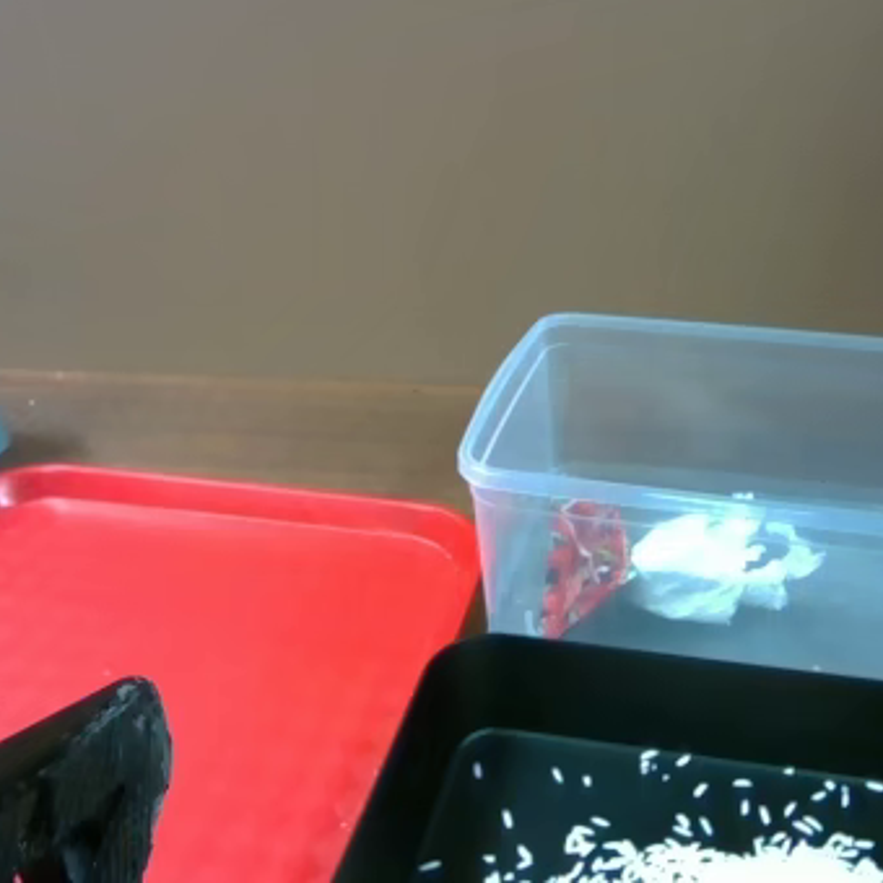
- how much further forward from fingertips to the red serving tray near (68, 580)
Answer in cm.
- 26.4 centimeters.
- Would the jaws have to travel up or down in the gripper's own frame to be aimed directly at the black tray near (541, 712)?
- Down.
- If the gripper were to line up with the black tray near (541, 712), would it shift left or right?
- Left.
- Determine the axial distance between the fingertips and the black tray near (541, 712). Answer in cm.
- 17.7 centimeters.
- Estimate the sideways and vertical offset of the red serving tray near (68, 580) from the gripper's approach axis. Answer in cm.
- Left 24.7 centimeters / down 17.3 centimeters.
